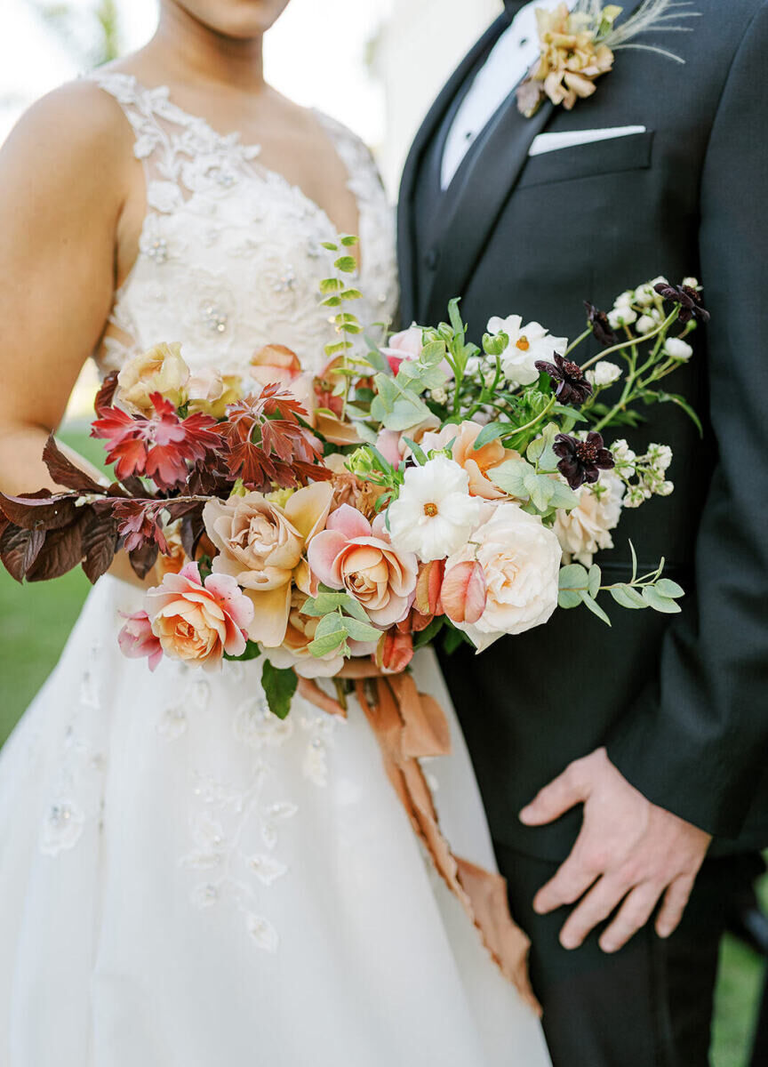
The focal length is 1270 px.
1. Measured from the camera, is the tuxedo lapel near (421, 148) farther than the tan silk ribbon? Yes or no?
Yes.
2. Measured from the camera, is the white pocket square farther than point (307, 521)? Yes or no?
Yes.
3. Taking 170 centimeters as the threshold, is the white lace bodice beyond it from the camera? Yes or no?
No.
4. At what distance from the camera does point (762, 124) appear? Use cm.
95
5. i need the depth for point (243, 301)
Use cm.
106
6. Find out if point (708, 702) is farther than 170 centimeters from the camera
Yes or no?
No.
